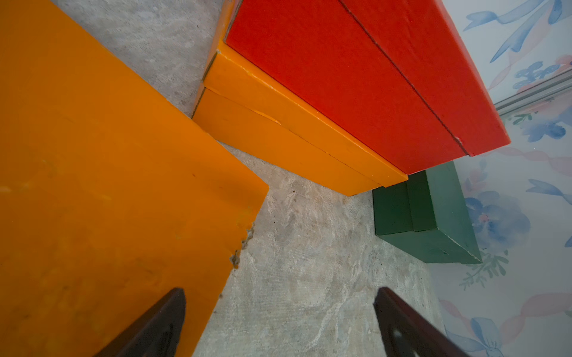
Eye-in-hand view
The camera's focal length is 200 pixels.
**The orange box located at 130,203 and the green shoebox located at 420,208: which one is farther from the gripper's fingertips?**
green shoebox

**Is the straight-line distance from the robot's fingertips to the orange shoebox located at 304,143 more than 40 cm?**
nope

